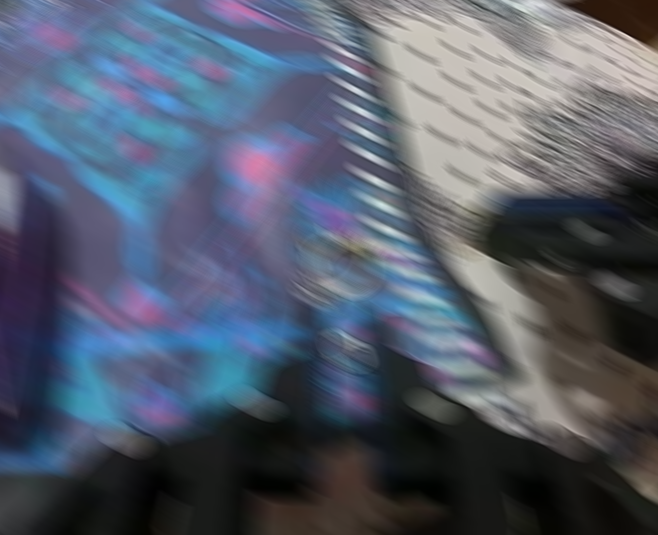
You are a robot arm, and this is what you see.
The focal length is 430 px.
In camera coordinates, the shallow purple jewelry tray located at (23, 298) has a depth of 8.8 cm.
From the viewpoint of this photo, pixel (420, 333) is 12.9 cm away.
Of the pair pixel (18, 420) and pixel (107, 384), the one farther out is pixel (107, 384).
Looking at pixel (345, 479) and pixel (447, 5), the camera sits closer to pixel (345, 479).
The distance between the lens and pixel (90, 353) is 10.6 cm.
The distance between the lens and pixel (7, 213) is 8.6 cm.
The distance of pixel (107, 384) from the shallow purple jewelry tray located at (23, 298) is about 3.3 cm.
